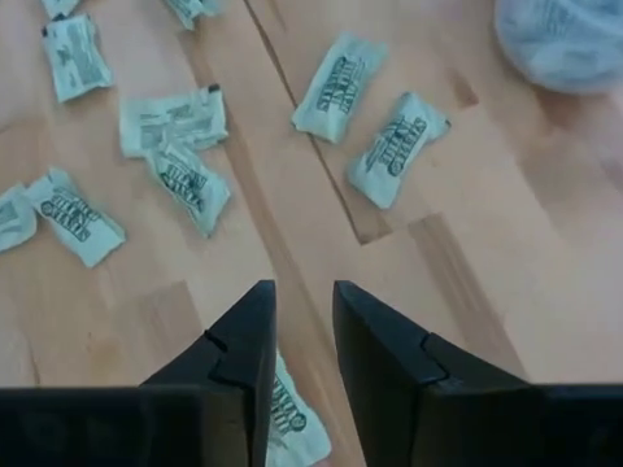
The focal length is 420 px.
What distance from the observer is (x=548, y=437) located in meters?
0.04

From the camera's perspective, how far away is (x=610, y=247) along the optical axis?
209 millimetres

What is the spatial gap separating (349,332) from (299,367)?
0.11 metres

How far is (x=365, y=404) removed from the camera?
0.289 feet

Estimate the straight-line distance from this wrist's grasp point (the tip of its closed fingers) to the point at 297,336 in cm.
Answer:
9.8

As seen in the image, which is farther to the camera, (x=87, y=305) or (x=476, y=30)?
(x=476, y=30)

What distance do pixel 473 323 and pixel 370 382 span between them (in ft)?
0.44

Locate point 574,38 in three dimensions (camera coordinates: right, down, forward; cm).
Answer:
(12.4, -9.2, 21.0)

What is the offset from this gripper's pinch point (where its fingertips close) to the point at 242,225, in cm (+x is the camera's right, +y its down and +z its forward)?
(-3.6, -2.2, 10.4)

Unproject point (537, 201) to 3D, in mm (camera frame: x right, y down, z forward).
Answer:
(109, -15, 214)

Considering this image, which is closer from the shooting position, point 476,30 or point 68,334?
point 68,334

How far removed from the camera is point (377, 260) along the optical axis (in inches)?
8.24

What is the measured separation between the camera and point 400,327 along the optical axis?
82 mm

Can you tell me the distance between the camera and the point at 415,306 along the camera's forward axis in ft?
0.67

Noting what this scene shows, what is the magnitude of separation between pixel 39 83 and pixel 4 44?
3.8 cm

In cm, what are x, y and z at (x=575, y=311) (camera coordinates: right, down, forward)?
(12.0, 3.6, 20.4)

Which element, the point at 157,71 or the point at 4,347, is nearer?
the point at 4,347

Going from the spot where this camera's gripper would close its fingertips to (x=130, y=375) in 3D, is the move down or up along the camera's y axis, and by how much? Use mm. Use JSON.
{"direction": "down", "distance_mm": 52}

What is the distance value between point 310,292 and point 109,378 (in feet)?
0.35

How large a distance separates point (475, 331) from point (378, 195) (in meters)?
0.08

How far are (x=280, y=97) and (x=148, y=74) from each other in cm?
7.7

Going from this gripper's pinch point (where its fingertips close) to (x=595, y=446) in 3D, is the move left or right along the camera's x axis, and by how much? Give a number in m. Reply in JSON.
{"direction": "right", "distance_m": 0.024}

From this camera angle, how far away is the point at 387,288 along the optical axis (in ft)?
0.68

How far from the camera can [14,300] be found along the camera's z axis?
207 millimetres

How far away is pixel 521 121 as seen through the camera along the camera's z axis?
222 mm
